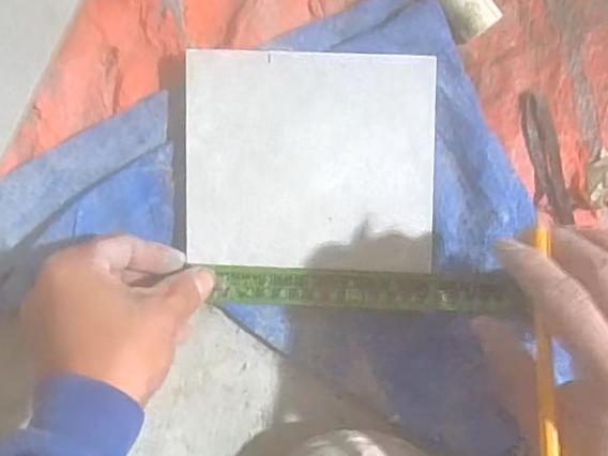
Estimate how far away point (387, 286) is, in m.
0.380
